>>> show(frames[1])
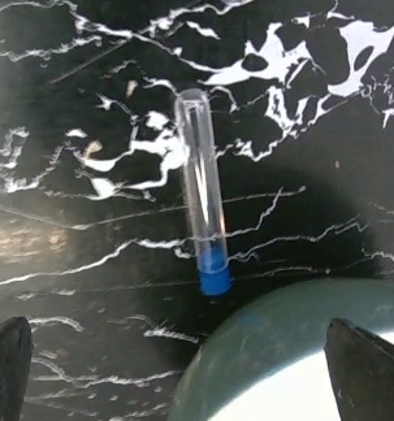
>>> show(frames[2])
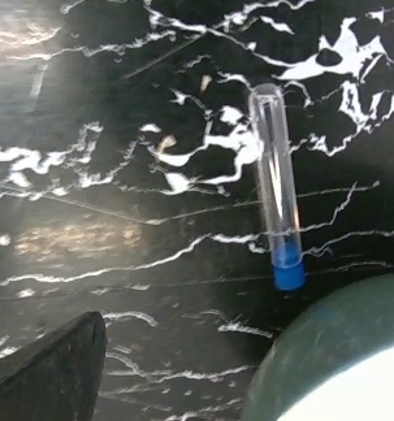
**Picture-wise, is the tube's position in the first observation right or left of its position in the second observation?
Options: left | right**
left

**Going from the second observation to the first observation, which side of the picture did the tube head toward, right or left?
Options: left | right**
left

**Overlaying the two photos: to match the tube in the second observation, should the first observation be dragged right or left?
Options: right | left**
right

